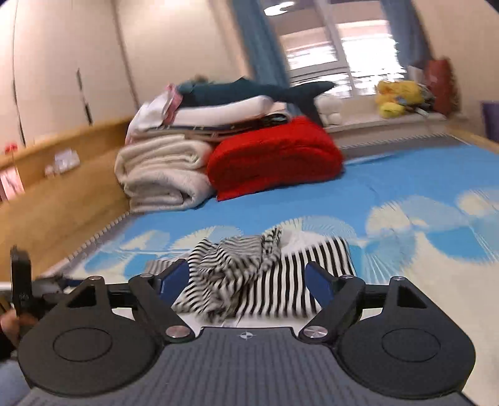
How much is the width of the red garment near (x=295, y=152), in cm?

25.0

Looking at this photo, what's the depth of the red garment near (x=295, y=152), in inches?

34.4

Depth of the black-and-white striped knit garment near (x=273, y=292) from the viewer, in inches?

16.0

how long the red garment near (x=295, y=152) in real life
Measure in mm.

550

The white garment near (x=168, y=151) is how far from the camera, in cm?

107.5

